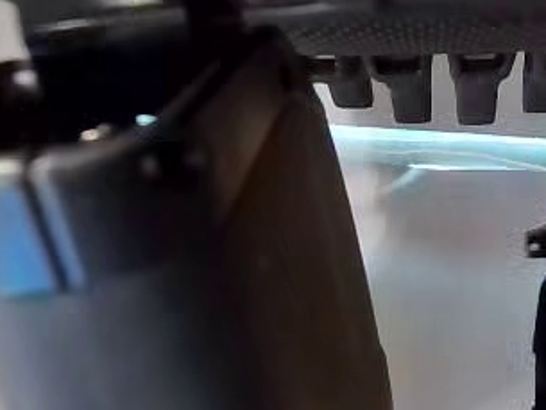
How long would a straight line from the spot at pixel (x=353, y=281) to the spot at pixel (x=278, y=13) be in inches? 1.5
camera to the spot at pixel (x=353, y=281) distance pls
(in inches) 3.1
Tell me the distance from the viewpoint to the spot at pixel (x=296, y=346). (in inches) 2.4
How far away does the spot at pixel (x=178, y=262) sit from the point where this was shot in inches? 2.0
